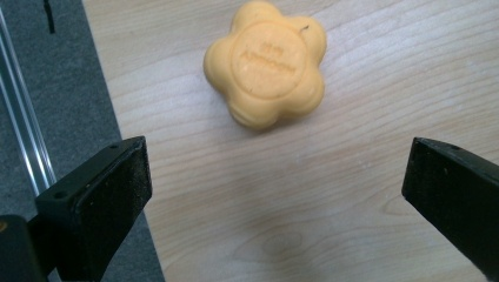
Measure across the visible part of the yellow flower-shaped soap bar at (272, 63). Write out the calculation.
Physical size ≈ 6.1 cm
Edge pixels: (233, 115), (308, 18)
Size in the image = √((308 - 233)² + (115 - 18)²) = 123 px
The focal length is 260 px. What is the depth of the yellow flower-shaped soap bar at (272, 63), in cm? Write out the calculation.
Distance from the camera = focal length · physical size / size in the image = 260 · 6.1 / 123 = 12.9 cm
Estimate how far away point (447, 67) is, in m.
0.155
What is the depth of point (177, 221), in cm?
16.1
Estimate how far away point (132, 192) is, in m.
0.080
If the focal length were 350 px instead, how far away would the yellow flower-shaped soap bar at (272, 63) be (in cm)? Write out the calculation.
Distance from the camera = focal length · physical size / size in the image = 350 · 6.1 / 123 = 17.4 cm
